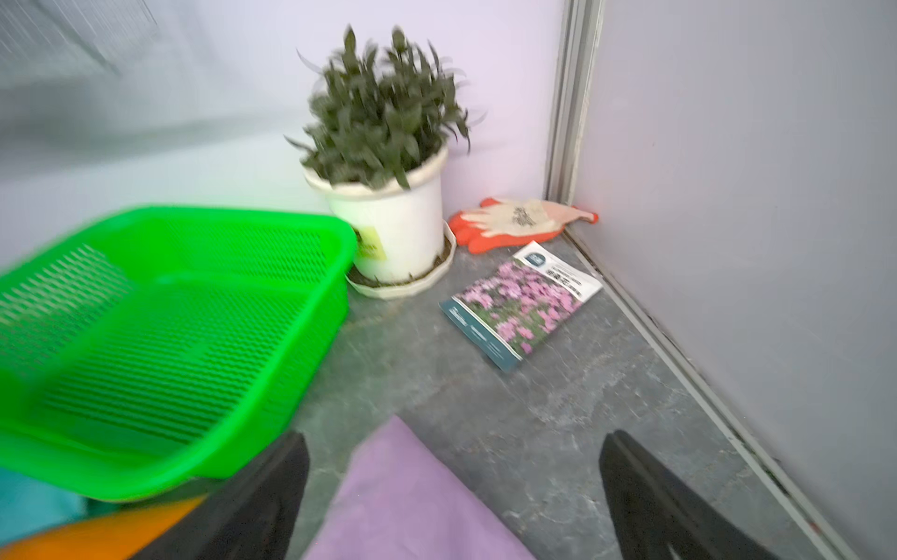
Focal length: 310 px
1. Compute the up-down displacement of the potted plant at pixel (x=388, y=145) from the gripper's pointing axis in the gripper's own frame.
a. down 2.2 inches b. up 2.2 inches
b. up 2.2 inches
2. Still short of the seed packet at pixel (x=522, y=305) after the jaws advance 7 inches straight ahead?
a. Yes b. No
a. Yes
3. fingertips to the potted plant at pixel (x=388, y=145), forward component along the approach axis only?
a. 6.8 inches b. 10.0 inches
b. 10.0 inches
